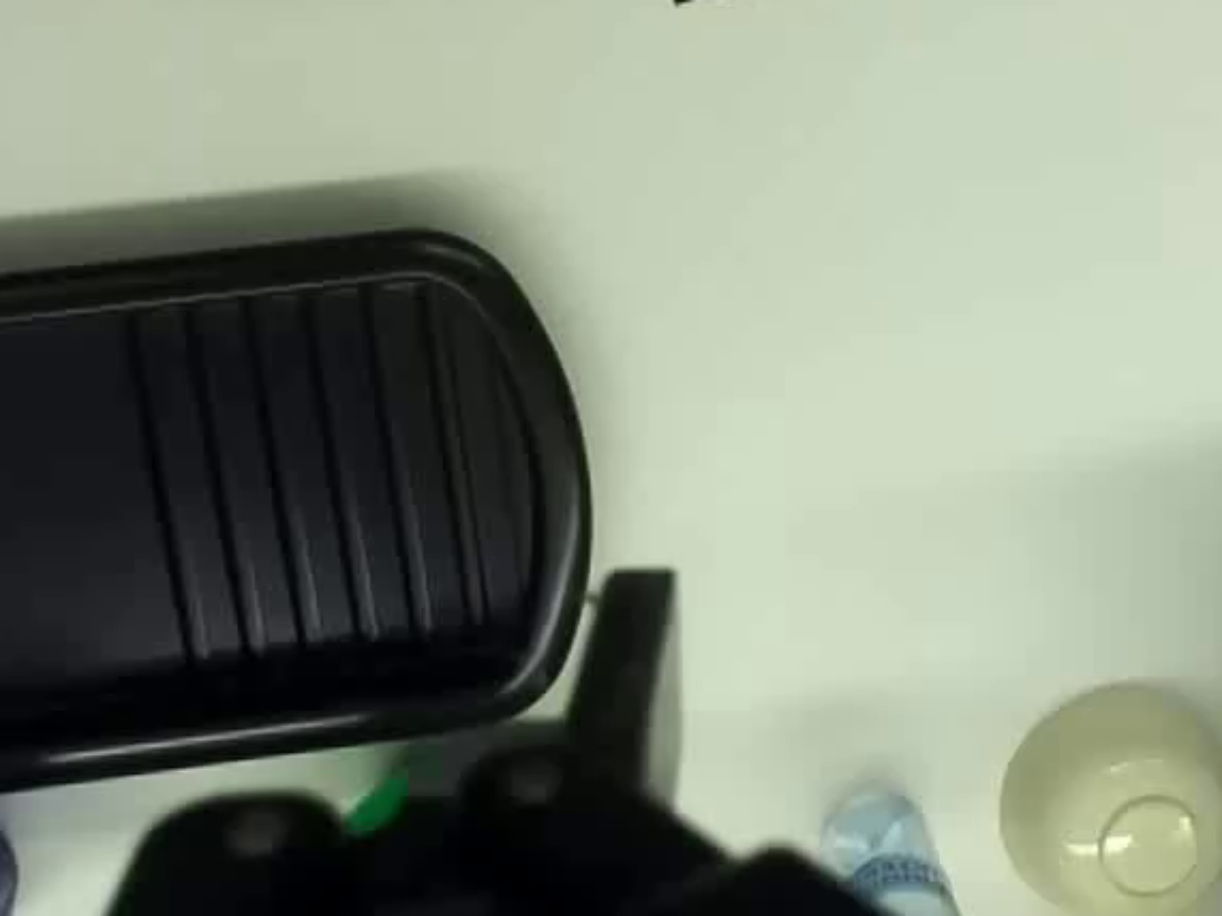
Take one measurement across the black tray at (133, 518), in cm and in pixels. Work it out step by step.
True size: about 15.1 cm
Opposite edges: (107, 267), (163, 767)
Size in pixels = sqrt((163 - 107)^2 + (767 - 267)^2) = 503 px
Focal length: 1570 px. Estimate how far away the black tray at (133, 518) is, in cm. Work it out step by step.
Distance from the camera = focal length * true size / size in pixels = 1570 * 15.1 / 503 = 47.1 cm
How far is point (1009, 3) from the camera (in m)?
0.49
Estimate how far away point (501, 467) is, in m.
0.49
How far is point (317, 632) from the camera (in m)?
0.50
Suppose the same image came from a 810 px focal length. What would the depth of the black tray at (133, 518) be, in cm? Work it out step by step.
Distance from the camera = focal length * true size / size in pixels = 810 * 15.1 / 503 = 24.3 cm
